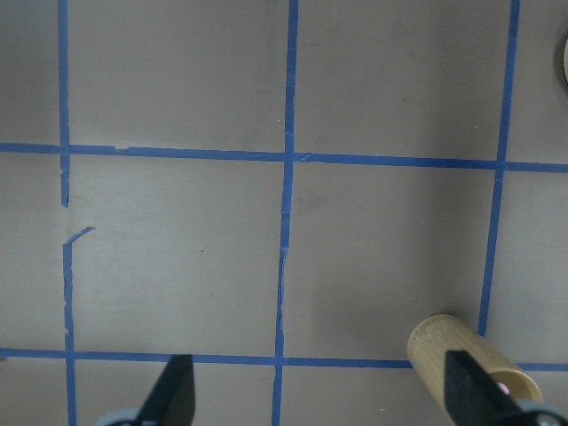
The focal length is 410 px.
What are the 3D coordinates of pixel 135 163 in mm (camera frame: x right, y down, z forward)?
(-170, -52, 454)

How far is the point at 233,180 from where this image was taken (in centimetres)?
45.8

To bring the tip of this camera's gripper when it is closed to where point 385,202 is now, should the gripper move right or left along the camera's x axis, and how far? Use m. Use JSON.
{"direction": "right", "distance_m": 0.098}

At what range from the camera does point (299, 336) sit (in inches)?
19.04

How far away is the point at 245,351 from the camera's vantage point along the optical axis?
0.48m

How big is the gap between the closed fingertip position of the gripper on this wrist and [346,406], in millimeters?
384

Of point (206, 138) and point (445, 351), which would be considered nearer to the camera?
point (445, 351)

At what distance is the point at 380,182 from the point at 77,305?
37.6 cm

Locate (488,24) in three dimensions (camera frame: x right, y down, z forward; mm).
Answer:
(215, -200, 440)

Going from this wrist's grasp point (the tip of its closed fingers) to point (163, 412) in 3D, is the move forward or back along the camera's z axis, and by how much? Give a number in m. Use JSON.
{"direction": "back", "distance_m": 0.049}

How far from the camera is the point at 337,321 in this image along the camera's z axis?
18.98 inches

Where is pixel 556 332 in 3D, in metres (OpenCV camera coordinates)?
(0.320, 0.146, 0.488)

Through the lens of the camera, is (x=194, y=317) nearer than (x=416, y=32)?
No

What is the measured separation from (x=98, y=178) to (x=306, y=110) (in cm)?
24.3

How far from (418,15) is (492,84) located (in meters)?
0.11

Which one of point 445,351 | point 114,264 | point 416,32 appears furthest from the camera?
point 114,264

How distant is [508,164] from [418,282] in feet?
0.55

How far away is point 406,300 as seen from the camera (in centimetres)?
48.0

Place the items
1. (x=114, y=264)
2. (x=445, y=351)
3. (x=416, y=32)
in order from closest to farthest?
1. (x=445, y=351)
2. (x=416, y=32)
3. (x=114, y=264)

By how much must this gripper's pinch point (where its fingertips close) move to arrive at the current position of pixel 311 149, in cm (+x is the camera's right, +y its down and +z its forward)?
(1.4, -12.7, 29.5)

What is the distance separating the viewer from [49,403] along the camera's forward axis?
490mm

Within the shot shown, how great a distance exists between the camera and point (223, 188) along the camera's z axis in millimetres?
459

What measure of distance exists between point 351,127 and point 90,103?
28.5 centimetres

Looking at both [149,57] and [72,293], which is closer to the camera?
[149,57]

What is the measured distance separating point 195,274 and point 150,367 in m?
0.13

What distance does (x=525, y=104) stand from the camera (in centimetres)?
45.2

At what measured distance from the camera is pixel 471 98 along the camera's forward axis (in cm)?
45.0
